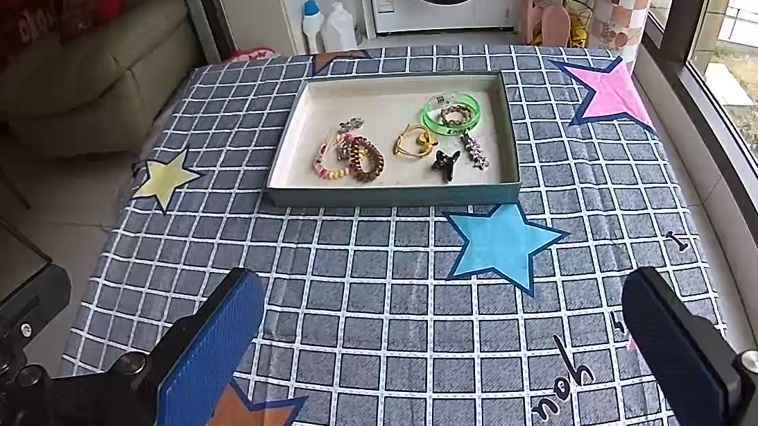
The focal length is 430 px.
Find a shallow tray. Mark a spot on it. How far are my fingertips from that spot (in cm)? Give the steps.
Where the fingertips would meet: pixel (444, 268), depth ≈ 12.9 cm
Shallow tray: pixel (389, 100), depth ≈ 61.1 cm
Ahead = object depth - fingertip depth = 61.1 - 12.9 = 48.2 cm
Right of the fingertips ≈ -7.6 cm
Down from the fingertips ≈ -10.8 cm
Total distance = √(ahead² + right² + down²) = √(48.2² + (-7.6)² + (-10.8)²) = 50.0 cm
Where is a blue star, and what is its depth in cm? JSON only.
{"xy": [501, 241], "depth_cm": 44.3}
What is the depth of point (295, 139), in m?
0.556
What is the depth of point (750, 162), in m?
0.963
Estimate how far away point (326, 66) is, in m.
0.689
